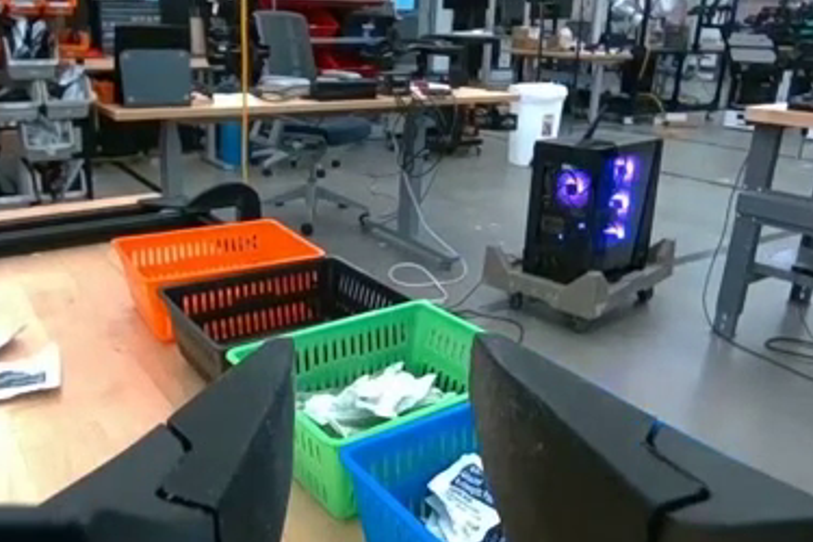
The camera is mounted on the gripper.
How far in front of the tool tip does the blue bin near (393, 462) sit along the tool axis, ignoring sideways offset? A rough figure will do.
7in
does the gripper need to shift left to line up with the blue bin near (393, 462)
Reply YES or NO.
NO
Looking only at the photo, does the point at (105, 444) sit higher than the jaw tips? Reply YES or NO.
NO
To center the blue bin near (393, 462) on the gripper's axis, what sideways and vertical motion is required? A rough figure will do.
1in right, 6in down
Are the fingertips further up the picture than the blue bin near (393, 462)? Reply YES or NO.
YES
